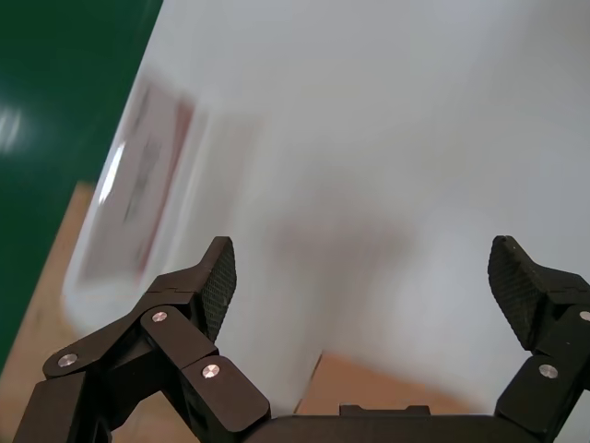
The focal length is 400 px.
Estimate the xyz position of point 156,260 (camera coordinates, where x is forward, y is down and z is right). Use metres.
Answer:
(0.415, 0.039, -0.138)

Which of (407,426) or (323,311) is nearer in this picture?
(407,426)

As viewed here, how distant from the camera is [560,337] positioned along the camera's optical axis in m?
0.089

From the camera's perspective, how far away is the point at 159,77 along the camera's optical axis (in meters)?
0.417

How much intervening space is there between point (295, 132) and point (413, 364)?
0.864ft

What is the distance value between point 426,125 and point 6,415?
50.8 centimetres

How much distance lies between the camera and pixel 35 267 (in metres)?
0.419

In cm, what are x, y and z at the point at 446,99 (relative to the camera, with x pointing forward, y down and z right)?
(40.1, -12.6, 15.6)

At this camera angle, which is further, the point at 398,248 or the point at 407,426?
the point at 398,248

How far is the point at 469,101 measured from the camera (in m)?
0.399

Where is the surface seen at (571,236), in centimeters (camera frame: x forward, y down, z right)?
(39.0, 1.6, 28.6)

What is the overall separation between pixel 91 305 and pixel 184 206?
0.440ft

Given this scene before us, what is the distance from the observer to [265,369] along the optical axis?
15.90 inches

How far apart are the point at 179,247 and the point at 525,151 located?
36.6 cm

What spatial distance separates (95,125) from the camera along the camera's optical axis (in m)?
0.418

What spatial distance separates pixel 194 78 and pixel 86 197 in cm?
16.1

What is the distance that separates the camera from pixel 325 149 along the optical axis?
406mm

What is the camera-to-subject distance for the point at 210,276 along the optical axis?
0.131 m

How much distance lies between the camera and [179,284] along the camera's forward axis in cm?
12.5

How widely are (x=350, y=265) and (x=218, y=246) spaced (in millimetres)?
270

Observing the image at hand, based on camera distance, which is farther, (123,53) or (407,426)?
(123,53)
